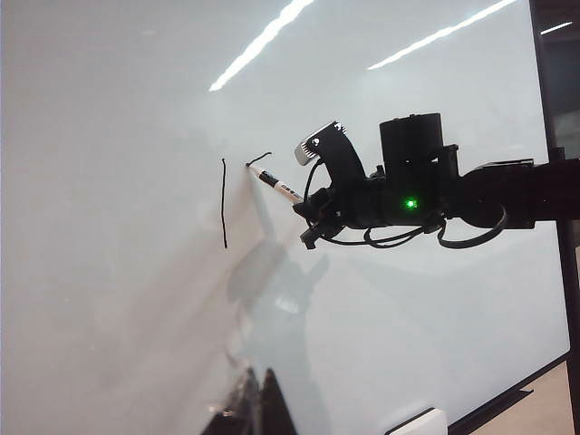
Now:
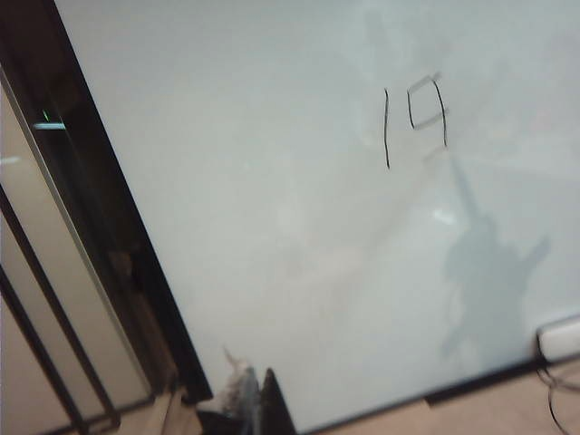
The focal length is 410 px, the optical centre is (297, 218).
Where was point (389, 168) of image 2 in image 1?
[226, 250]
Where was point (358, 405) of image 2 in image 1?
out of view
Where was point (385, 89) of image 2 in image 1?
[223, 159]
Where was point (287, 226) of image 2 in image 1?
[86, 323]
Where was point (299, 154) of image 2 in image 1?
[110, 227]
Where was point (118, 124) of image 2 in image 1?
out of view
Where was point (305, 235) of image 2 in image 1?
[112, 335]
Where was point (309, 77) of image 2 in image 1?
[129, 134]
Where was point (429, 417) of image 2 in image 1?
out of view
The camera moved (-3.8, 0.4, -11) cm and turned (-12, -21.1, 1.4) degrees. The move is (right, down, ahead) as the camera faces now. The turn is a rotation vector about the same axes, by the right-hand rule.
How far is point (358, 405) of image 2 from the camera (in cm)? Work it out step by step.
Same point in image 1: out of view, so can't triangulate
Estimated depth ≈ 79.6 cm
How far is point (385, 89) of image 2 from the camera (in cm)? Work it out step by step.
Same point in image 1: (223, 159)
Lens distortion: small
With the camera's turn undone = (223, 159) rotated by (12, 21.1, -1.4) degrees = (374, 66)
Parallax in y = 66 - 89 = -23 px
Pixels from centre = 66 - 218 = -152 px
Depth = (focal length × move down - pixels from centre × move ahead) / parallax = (410 × 0.4 - (-152) × (-11)) / (-23) = (164 - 1672) / (-23) = -1508 / (-23) = 65.6 cm
